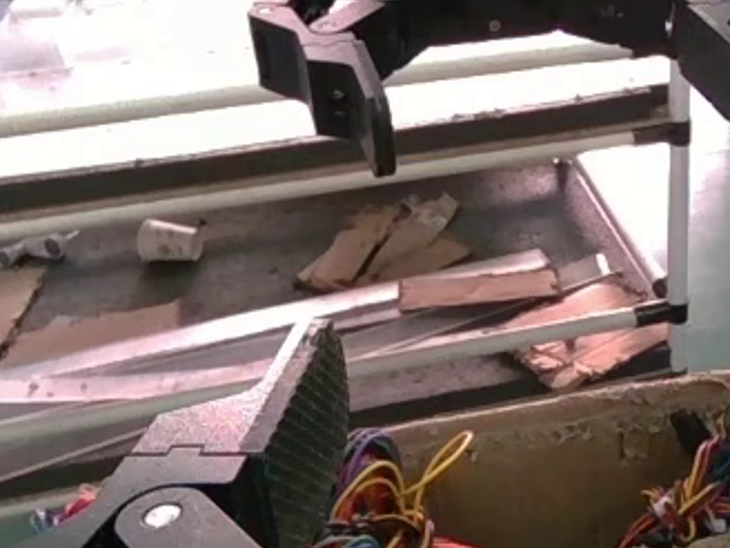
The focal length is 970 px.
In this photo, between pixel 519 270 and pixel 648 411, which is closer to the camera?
pixel 648 411

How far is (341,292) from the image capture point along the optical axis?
1561 millimetres

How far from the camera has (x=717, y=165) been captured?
266.6 cm

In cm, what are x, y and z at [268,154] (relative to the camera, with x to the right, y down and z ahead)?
(-10.2, -13.4, 115.4)

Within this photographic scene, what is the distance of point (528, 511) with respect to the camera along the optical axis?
1.543 ft

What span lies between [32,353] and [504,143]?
0.83 m

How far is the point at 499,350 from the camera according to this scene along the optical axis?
1.38 metres

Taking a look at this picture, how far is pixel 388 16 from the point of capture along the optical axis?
1.020 ft

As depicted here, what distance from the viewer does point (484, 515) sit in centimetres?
47.0

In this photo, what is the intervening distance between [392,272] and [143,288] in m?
0.42

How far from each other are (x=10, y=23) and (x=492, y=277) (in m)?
0.79

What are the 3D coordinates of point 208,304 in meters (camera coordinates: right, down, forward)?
(-0.235, 0.048, 1.617)

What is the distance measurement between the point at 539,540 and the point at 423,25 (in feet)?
0.88

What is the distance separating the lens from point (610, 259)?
1.52 meters

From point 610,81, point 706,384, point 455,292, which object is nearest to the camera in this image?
point 706,384

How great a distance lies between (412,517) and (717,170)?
247.7 cm

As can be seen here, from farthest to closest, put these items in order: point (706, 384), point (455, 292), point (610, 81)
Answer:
1. point (455, 292)
2. point (610, 81)
3. point (706, 384)

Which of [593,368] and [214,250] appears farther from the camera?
[214,250]

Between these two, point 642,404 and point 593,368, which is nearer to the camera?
point 642,404

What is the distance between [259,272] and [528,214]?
0.46 m

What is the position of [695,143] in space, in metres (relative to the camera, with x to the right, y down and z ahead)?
(0.993, -0.398, 2.819)

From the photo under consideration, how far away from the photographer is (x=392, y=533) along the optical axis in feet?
1.28

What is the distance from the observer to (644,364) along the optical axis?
1.39 metres
